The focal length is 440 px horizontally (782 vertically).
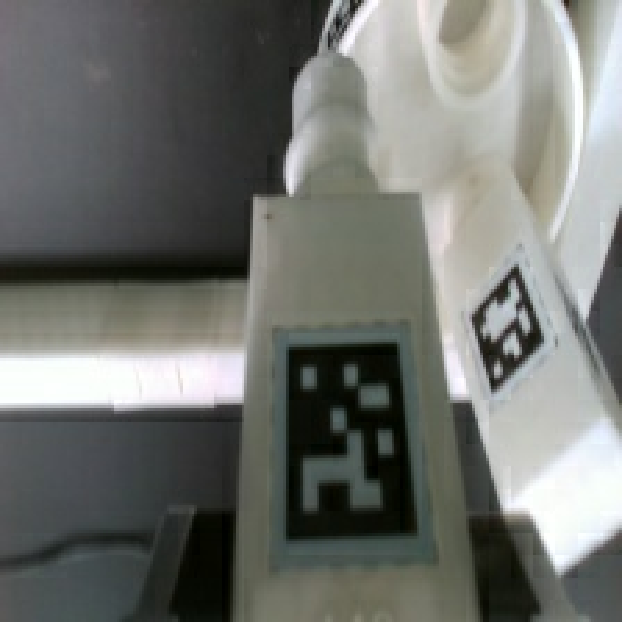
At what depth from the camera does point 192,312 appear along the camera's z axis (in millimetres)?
216

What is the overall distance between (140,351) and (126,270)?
1.21 inches

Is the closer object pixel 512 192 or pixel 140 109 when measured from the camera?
pixel 512 192

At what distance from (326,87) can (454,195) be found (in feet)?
0.35

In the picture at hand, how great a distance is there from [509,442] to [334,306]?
0.10 metres

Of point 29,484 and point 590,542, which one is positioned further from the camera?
point 29,484

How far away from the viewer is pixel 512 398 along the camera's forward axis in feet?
0.49

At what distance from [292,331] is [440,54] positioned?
12.0 cm

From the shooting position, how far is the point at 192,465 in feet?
0.94

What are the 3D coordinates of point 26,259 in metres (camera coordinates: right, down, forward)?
(-0.145, -0.013, 0.221)

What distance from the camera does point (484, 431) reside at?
0.15 m

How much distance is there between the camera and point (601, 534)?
0.480 feet

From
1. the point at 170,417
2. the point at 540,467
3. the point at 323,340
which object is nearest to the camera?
the point at 323,340

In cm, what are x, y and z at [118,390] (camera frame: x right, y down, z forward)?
(-9.6, 2.3, 21.3)

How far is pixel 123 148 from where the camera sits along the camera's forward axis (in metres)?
0.20

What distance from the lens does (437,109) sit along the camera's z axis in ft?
0.60

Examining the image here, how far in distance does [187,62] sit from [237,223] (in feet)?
0.16

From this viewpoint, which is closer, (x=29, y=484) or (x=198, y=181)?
(x=198, y=181)

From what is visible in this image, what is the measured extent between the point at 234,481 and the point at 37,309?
0.13 metres

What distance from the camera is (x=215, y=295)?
22.1cm

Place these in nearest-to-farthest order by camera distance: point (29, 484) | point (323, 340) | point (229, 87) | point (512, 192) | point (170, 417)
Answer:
point (323, 340) → point (512, 192) → point (229, 87) → point (170, 417) → point (29, 484)

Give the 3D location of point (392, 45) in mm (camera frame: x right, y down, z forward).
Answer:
(30, -57, 171)

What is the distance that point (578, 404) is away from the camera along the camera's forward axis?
0.433 feet
